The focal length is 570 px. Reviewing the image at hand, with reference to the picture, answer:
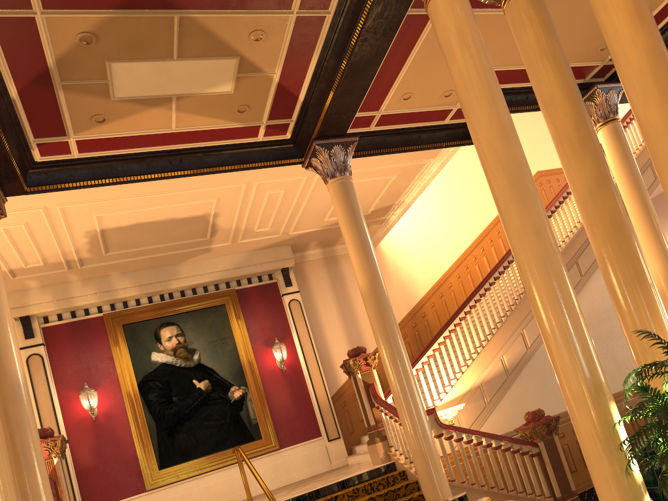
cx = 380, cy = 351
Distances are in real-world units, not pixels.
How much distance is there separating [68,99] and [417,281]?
892 cm

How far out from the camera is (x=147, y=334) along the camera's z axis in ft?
36.1

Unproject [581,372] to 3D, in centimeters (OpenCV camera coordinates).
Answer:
(153, 16, 427)

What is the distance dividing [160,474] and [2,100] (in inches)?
270

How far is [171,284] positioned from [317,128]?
5.16m

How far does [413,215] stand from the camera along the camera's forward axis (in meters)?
14.1

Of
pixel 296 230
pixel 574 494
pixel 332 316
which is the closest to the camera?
pixel 574 494

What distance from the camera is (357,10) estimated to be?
5.64 m

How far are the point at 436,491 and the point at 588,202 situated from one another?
3.88 m

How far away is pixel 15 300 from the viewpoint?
10.0 meters

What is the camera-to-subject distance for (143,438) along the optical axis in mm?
10502

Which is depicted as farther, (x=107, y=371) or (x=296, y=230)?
(x=296, y=230)

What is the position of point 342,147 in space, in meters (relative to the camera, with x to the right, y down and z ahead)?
(-0.53, -2.73, 7.59)

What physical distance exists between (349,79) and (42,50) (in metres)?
3.02

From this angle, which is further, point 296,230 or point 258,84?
point 296,230

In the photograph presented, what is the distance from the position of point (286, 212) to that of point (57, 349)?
4.86 metres

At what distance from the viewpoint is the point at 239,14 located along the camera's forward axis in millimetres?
5386

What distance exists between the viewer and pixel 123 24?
5115 mm

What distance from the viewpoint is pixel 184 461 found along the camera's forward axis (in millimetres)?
10694

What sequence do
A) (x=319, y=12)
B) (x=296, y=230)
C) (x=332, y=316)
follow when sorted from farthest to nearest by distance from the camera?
(x=332, y=316), (x=296, y=230), (x=319, y=12)

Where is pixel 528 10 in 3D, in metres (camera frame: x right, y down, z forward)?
(1.28, -3.01, 5.00)

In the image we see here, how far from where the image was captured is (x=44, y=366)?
10.2 metres

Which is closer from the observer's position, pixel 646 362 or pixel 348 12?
pixel 646 362
